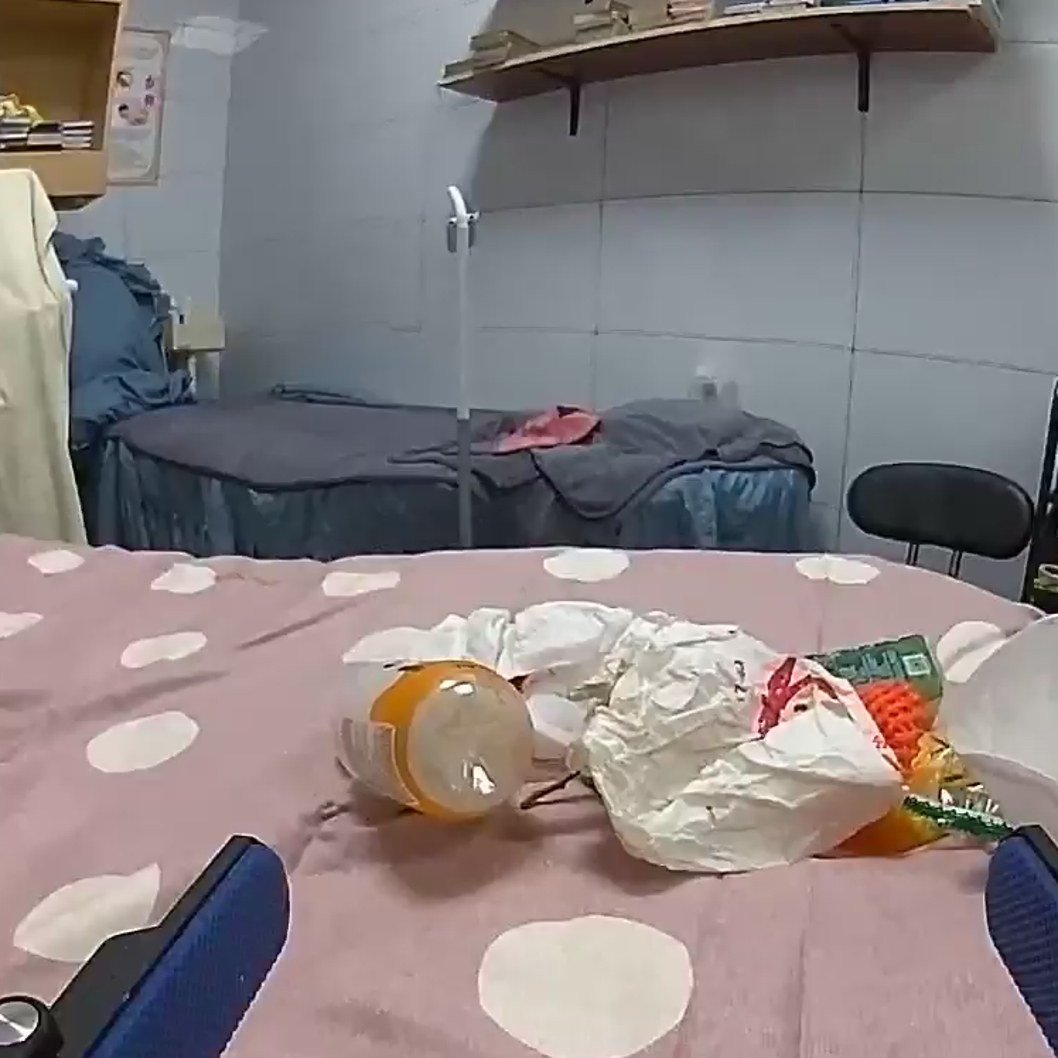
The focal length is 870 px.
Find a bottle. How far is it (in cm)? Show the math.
Pixel: (437, 740)
Endpoints: (437, 662), (437, 818)
Apparent span = 818 − 662 = 156 px
Real span ≈ 5.7 cm
Depth = focal length × real span ÷ apparent span = 870 × 5.7 ÷ 156 = 31.8 cm
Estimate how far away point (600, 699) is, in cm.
35.0
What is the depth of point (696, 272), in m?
1.666
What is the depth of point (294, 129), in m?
2.346
